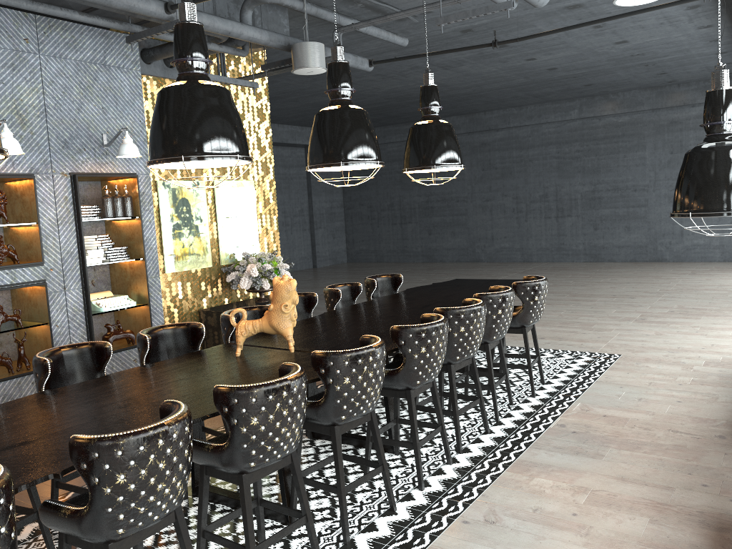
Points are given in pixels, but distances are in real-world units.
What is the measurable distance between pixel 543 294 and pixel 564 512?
2474 mm

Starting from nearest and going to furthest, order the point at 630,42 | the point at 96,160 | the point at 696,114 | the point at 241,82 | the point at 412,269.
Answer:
the point at 96,160 → the point at 241,82 → the point at 630,42 → the point at 696,114 → the point at 412,269

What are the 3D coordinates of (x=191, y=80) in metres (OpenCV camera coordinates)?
(-0.98, -1.06, 3.58)

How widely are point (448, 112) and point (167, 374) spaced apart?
49.9 feet

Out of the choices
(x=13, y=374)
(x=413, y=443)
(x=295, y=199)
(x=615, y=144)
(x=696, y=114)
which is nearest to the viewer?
(x=413, y=443)

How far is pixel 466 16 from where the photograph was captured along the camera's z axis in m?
5.62

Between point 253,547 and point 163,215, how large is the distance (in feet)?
16.7

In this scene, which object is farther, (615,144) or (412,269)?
(412,269)

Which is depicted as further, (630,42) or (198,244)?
(630,42)

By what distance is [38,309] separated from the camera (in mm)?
6004

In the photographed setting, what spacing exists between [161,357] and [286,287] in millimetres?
1090

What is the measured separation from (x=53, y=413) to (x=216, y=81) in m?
4.29

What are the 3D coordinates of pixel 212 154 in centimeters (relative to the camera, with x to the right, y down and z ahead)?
(-85, -63, 351)

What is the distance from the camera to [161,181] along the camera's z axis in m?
7.31

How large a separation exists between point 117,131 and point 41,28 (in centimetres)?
115

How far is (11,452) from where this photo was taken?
8.83 feet

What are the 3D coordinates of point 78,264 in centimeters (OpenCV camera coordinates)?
(-282, -3, 622)

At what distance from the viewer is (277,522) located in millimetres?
3816

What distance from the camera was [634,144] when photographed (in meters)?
16.1

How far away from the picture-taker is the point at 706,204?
8.20 feet

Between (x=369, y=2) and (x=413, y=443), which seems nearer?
(x=413, y=443)

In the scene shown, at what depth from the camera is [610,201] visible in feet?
54.4

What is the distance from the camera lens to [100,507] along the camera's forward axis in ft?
7.61
